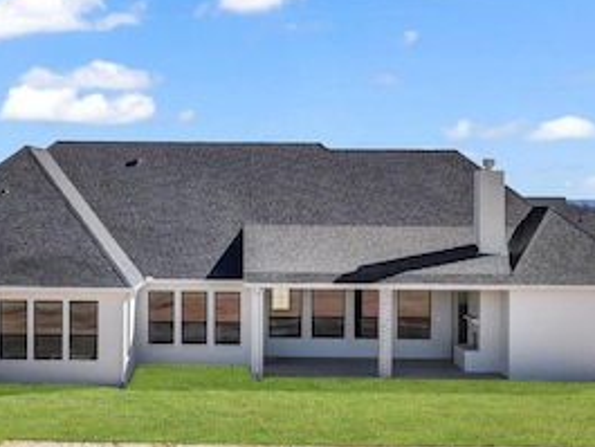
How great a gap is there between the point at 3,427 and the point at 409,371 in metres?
12.3

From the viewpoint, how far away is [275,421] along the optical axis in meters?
21.4

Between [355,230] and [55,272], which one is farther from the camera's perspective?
[355,230]

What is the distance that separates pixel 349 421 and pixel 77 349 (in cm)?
762

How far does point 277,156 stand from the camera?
110ft

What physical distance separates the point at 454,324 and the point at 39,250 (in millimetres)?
12645

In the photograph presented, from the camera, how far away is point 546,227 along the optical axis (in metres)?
29.2

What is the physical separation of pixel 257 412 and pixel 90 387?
16.3ft

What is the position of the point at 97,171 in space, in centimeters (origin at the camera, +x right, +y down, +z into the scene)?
(-658, -170, 3191)

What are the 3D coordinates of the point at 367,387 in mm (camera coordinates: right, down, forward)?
(1770, 4233, 25705)

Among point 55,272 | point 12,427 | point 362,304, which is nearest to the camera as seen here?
point 12,427

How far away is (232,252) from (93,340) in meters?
5.80

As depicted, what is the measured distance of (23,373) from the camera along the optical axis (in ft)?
81.9

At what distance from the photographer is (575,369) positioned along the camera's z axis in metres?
27.6

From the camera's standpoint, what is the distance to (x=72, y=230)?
1043 inches

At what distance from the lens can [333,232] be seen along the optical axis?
30.1 meters

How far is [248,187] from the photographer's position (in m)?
32.1

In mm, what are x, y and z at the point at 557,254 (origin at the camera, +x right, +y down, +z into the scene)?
(7224, 874, 28243)

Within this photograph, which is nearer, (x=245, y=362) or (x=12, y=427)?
(x=12, y=427)

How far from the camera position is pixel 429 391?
1000 inches

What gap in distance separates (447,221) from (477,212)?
2258 mm

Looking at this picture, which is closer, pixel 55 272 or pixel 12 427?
pixel 12 427

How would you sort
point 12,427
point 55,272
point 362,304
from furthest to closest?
point 362,304, point 55,272, point 12,427
